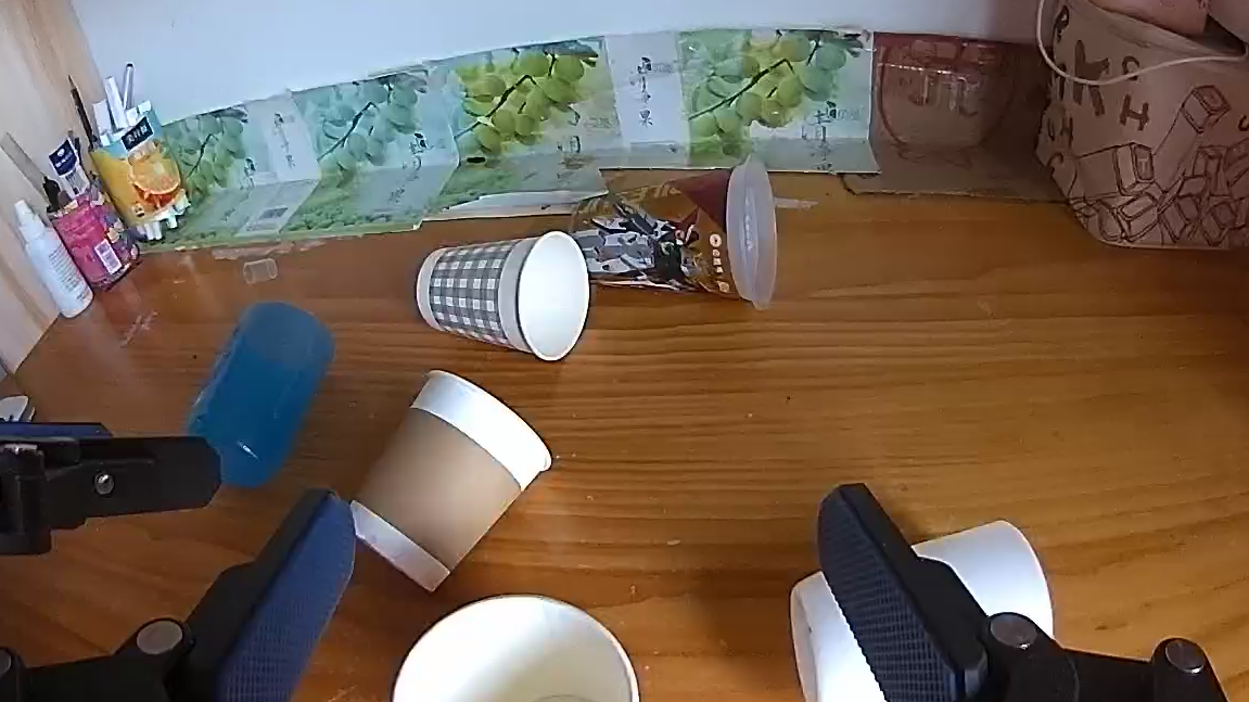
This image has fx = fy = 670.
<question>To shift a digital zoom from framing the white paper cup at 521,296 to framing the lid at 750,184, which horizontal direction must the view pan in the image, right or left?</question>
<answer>right</answer>
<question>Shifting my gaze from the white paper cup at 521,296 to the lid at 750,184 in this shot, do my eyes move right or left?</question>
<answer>right</answer>
